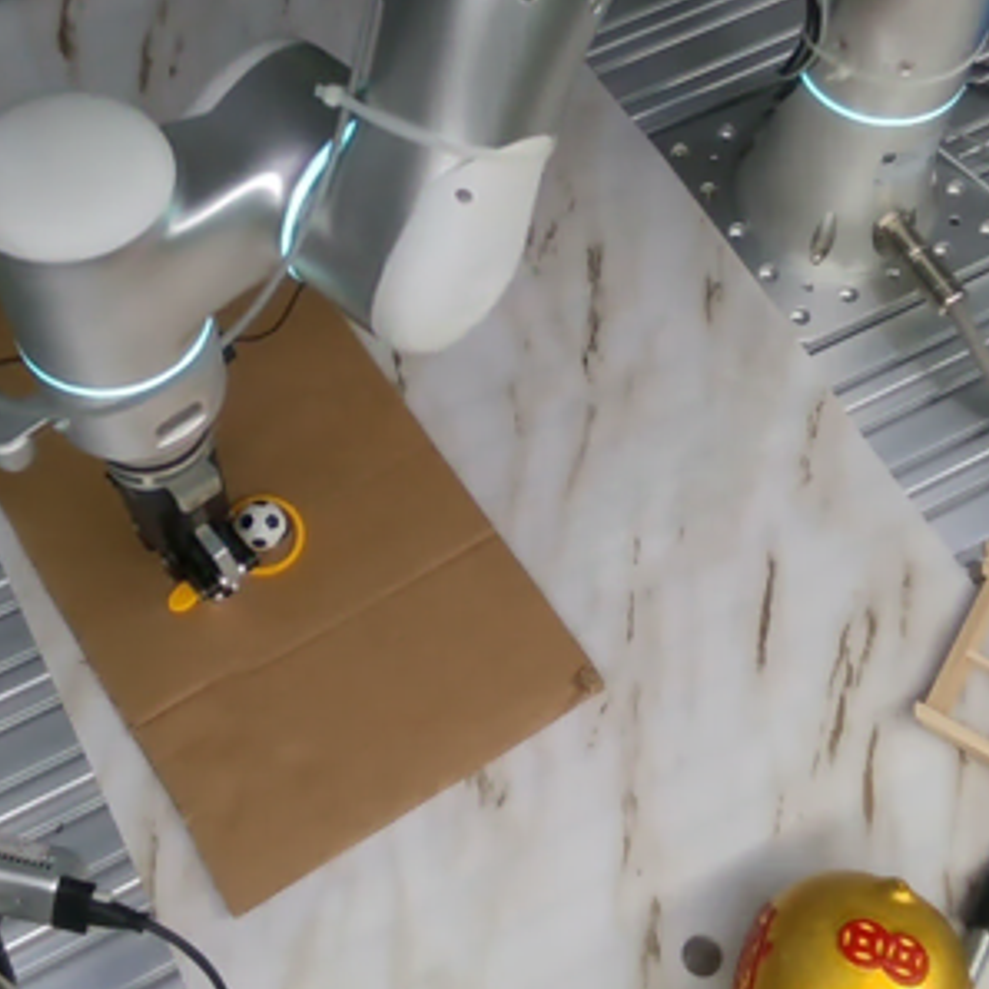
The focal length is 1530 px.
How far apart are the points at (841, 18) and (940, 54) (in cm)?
7.0
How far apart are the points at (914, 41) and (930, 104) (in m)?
0.071
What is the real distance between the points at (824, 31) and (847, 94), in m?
0.048
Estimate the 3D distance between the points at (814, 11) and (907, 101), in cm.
8.9
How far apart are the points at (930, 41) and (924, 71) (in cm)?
2.8
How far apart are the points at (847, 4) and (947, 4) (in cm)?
6.6
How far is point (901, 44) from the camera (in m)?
1.011
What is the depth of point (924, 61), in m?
1.023
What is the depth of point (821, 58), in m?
1.063
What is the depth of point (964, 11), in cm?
98.8
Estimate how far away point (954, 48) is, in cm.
101.9
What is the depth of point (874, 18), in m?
1.003
